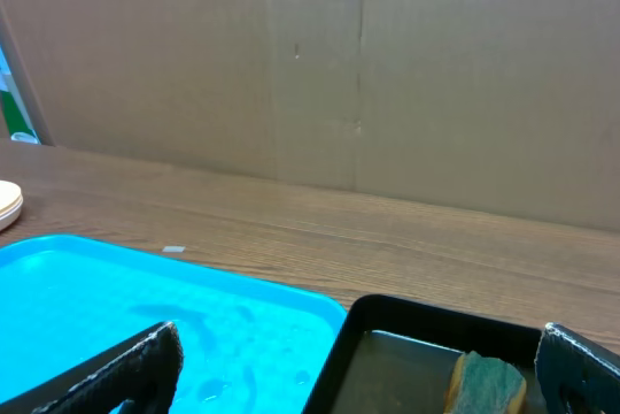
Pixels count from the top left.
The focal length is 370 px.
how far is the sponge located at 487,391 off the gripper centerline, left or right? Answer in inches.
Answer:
right by 3.6
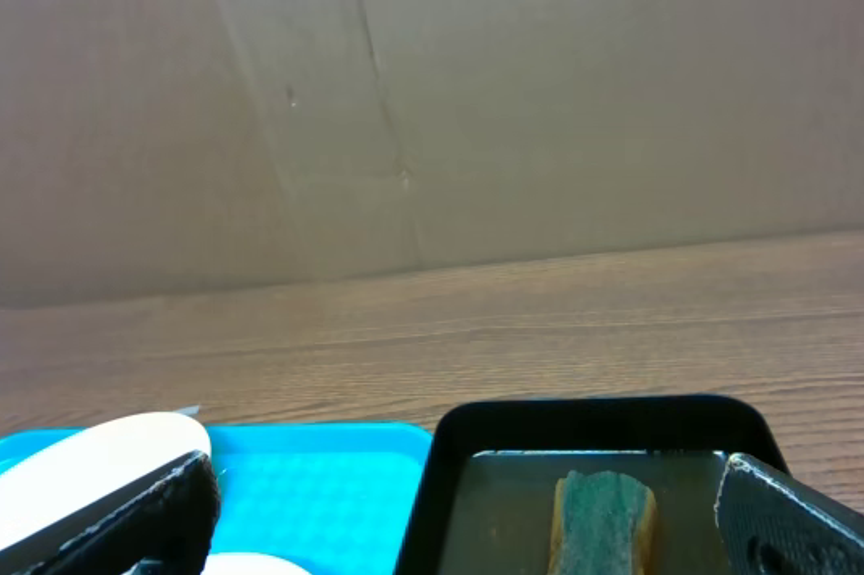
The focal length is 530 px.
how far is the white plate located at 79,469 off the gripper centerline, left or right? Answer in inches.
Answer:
left by 10.9
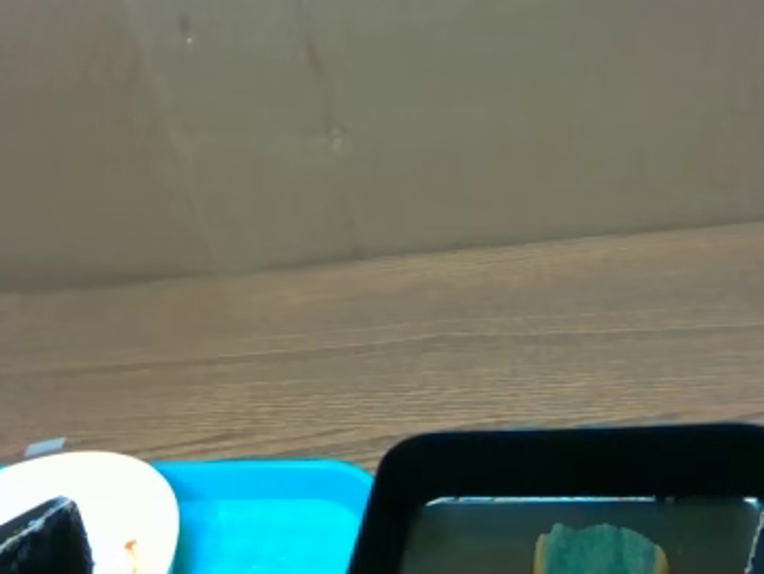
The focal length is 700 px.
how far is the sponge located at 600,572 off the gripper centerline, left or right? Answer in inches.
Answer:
right by 2.7
